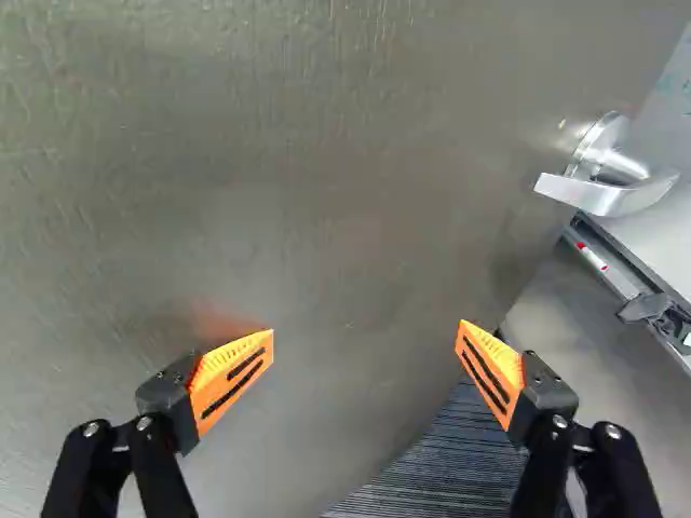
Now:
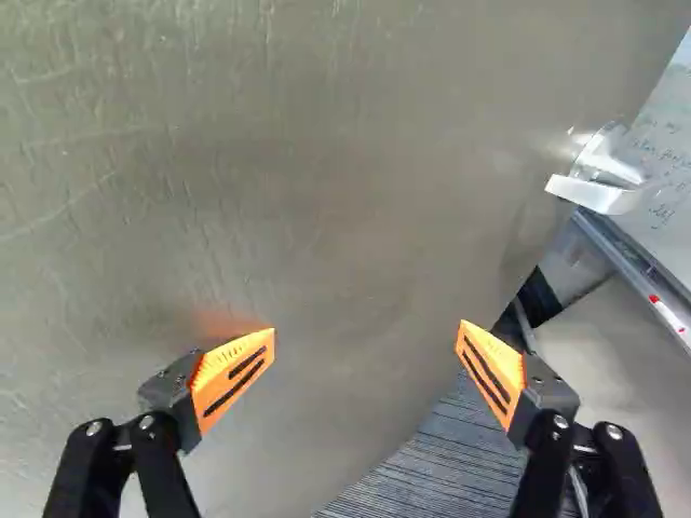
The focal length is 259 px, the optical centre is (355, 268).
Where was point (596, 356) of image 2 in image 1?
[546, 306]
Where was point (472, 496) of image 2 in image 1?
[450, 445]
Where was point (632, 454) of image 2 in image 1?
on the gripper
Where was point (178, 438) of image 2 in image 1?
on the gripper
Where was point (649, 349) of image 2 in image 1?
[587, 292]
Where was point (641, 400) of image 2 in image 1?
[585, 338]
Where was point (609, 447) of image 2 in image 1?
on the gripper
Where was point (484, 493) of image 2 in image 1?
[460, 440]
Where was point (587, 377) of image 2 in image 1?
[541, 325]
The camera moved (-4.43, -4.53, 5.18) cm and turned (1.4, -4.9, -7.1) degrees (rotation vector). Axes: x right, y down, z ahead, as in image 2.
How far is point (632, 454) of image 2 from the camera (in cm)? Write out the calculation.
Match in image 1: it moves with the camera, so can't triangulate
Depth by eye ≈ 8.9 cm
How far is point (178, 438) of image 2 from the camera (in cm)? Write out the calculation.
Match in image 1: it moves with the camera, so can't triangulate
Depth by eye ≈ 10.2 cm
